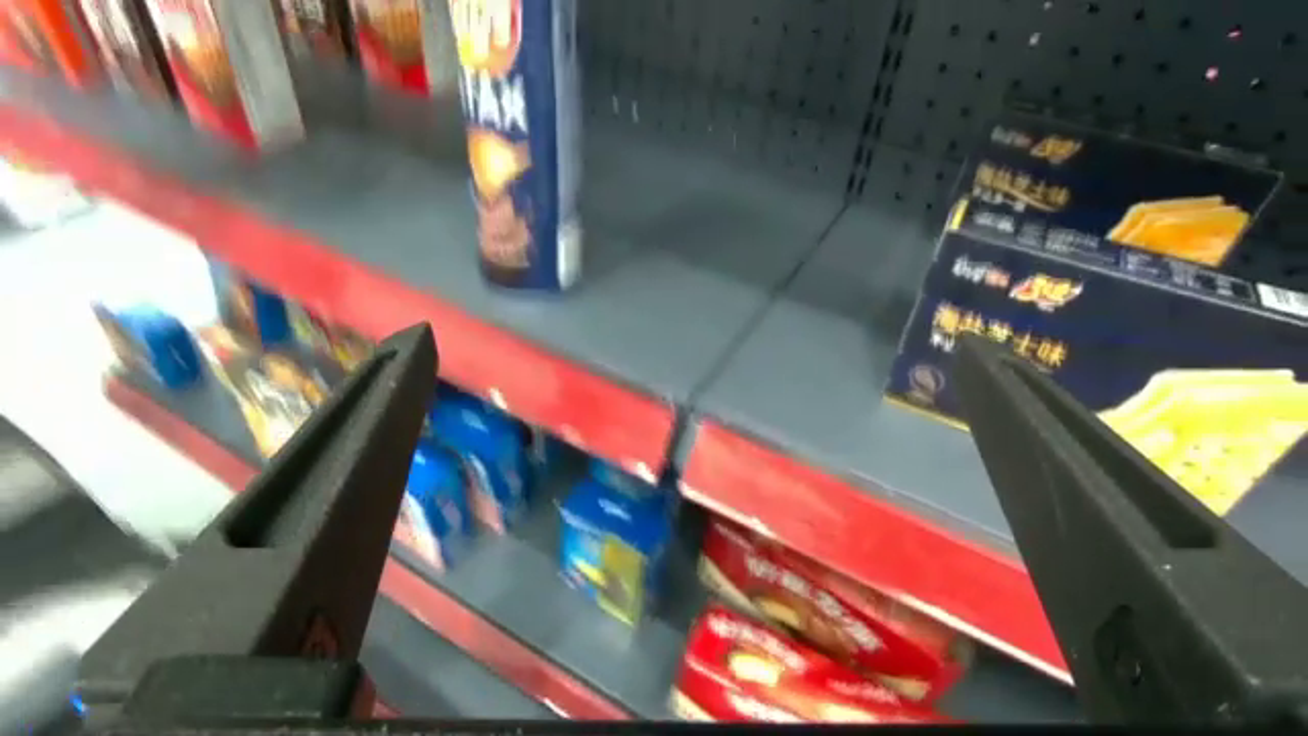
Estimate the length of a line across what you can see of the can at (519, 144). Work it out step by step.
Actual size ≈ 5.6 cm
Edges: (468, 148), (578, 141)
Size in the image = √((578 - 468)² + (148 - 141)²) = 110 px
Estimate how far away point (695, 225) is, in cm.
47.8
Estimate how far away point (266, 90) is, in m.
0.51
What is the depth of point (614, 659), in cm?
63.2
